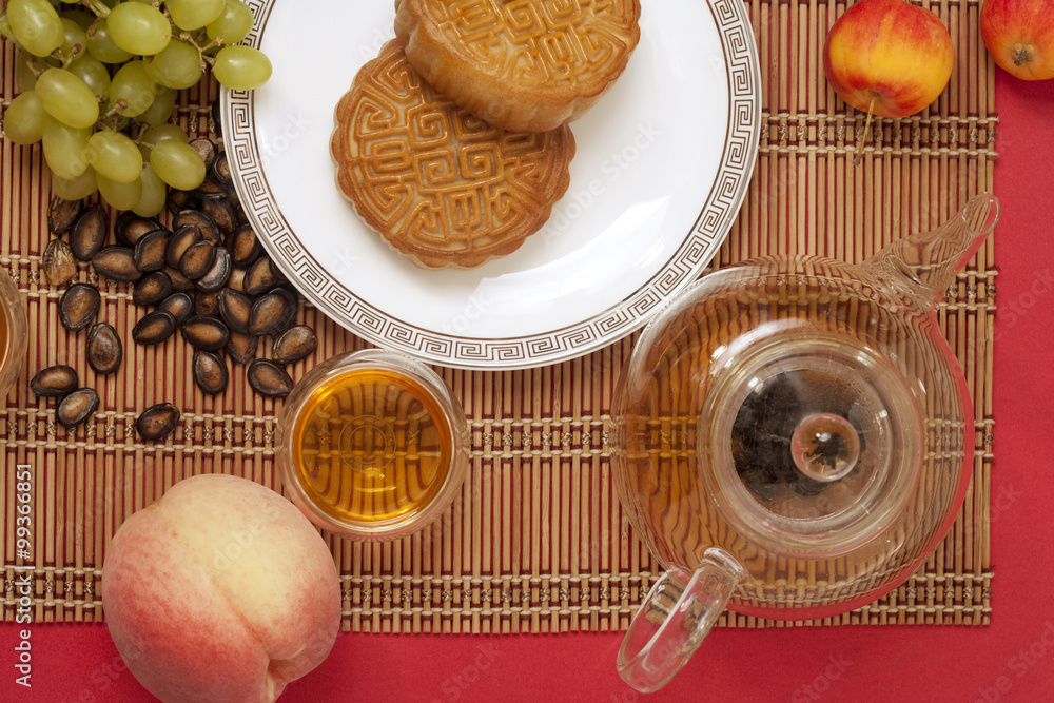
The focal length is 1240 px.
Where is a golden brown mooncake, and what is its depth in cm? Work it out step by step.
Pixel: (442, 169)
Edges: (336, 112), (543, 223)
Apparent span = sqrt((543 - 336)^2 + (223 - 112)^2) = 235 px
Physical span: about 8.0 cm
Distance from the camera = focal length * physical span / apparent span = 1240 * 8.0 / 235 = 42.2 cm
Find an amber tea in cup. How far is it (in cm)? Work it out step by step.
Pixel: (371, 445)
Edges: (287, 403), (457, 487)
Apparent span = sqrt((457 - 287)^2 + (487 - 403)^2) = 190 px
Physical span: about 6.5 cm
Distance from the camera = focal length * physical span / apparent span = 1240 * 6.5 / 190 = 42.4 cm
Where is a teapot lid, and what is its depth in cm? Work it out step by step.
Pixel: (808, 440)
Edges: (758, 328), (857, 545)
Apparent span = sqrt((857 - 758)^2 + (545 - 328)^2) = 239 px
Physical span: about 6.4 cm
Distance from the camera = focal length * physical span / apparent span = 1240 * 6.4 / 239 = 33.2 cm
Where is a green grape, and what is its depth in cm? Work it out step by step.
Pixel: (67, 98)
Edges: (40, 75), (94, 121)
Apparent span = sqrt((94 - 40)^2 + (121 - 75)^2) = 71 px
Physical span: about 2.2 cm
Distance from the camera = focal length * physical span / apparent span = 1240 * 2.2 / 71 = 38.4 cm
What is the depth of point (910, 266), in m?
0.359
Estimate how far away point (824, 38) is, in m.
0.445
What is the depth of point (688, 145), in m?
0.432
